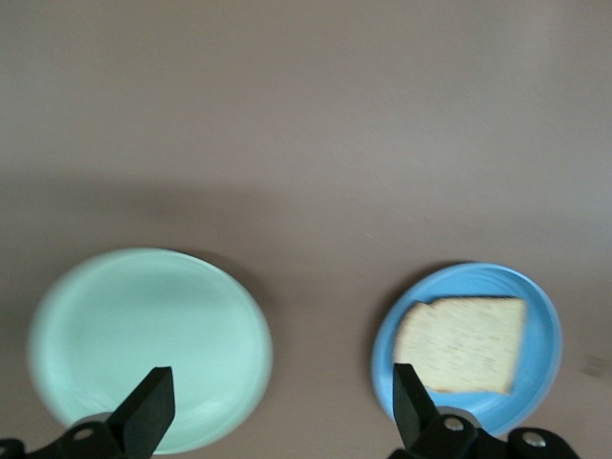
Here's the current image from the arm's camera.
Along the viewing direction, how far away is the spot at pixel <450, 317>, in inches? It's about 14.8 in away.
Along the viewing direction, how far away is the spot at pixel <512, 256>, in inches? It's about 15.3 in away.
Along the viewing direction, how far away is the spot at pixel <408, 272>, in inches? It's about 14.9 in away.
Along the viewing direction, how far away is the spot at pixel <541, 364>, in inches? It's about 15.5 in away.
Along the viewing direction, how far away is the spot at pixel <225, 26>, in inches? It's about 12.5 in away.
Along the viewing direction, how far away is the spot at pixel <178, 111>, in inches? It's about 12.8 in away.
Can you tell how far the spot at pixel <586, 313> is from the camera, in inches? That's 16.3 in.
